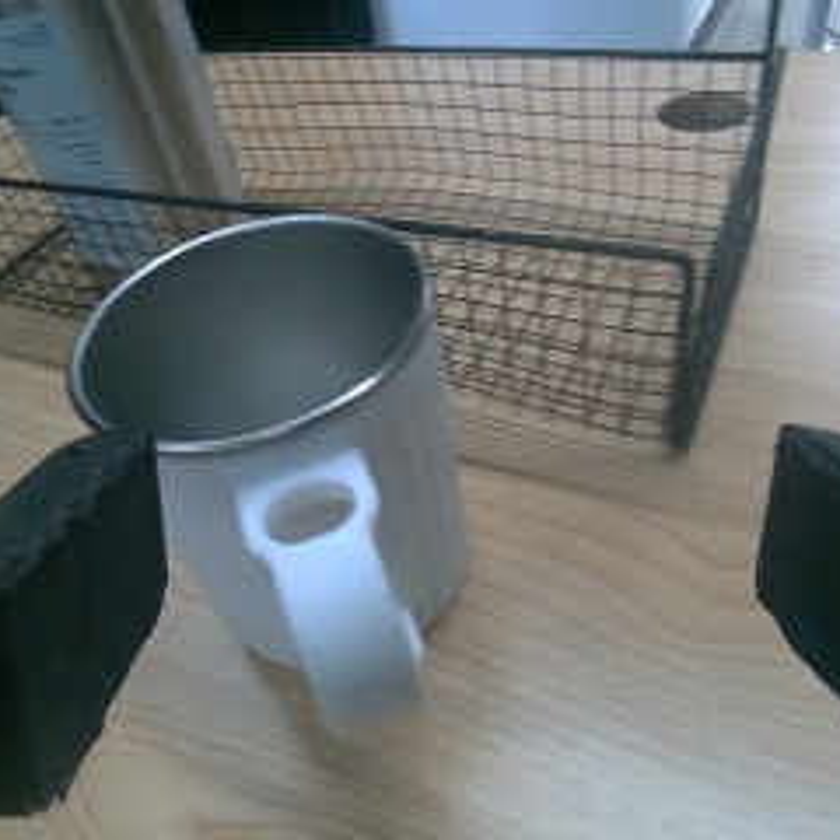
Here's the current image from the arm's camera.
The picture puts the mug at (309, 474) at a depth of 151mm.
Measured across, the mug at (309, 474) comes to 74mm.
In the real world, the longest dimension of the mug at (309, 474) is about 124mm.
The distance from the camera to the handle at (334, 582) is 136mm.
